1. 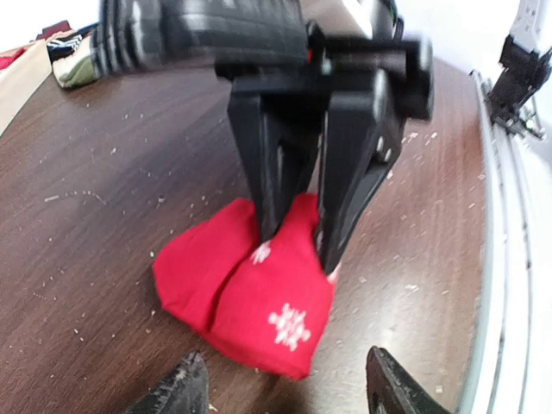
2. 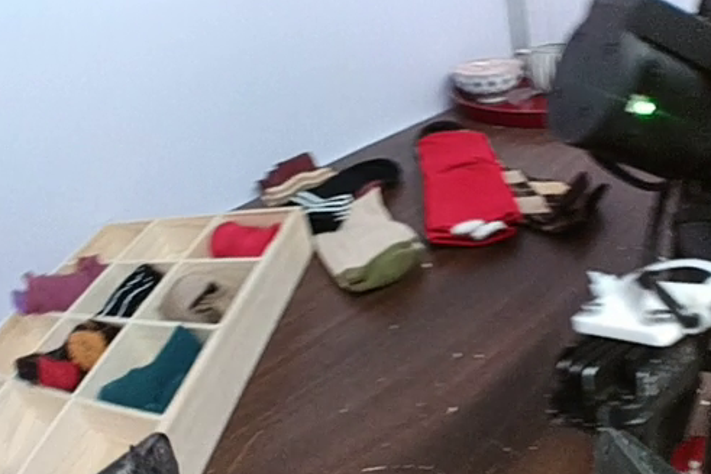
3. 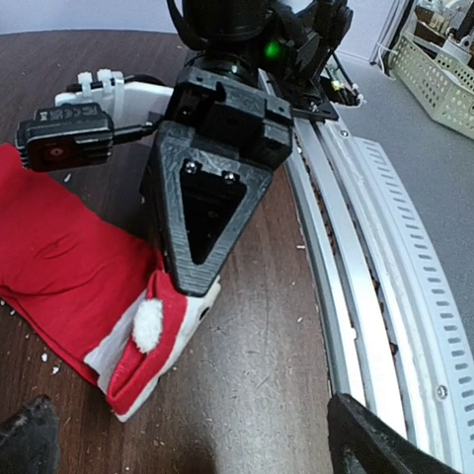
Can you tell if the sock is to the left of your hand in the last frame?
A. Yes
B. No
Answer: A
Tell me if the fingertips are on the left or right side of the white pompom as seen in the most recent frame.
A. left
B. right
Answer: B
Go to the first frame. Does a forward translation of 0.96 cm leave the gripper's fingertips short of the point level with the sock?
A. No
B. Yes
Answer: B
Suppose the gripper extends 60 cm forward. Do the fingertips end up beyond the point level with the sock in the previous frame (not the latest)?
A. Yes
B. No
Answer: A
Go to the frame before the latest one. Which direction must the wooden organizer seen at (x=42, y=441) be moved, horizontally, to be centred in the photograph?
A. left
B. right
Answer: B
